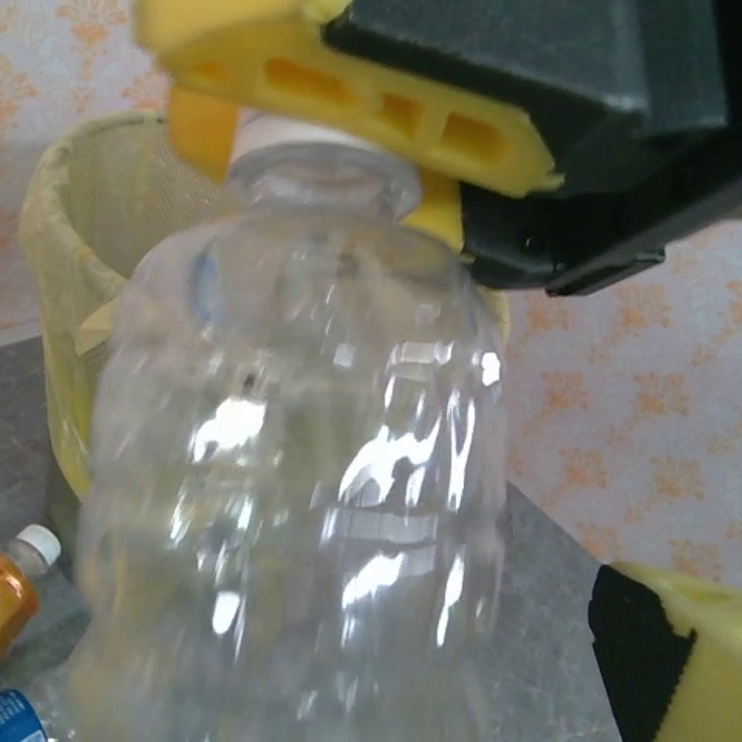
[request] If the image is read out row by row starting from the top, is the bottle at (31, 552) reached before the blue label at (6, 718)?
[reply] yes
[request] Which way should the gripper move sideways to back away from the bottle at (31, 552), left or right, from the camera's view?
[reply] right
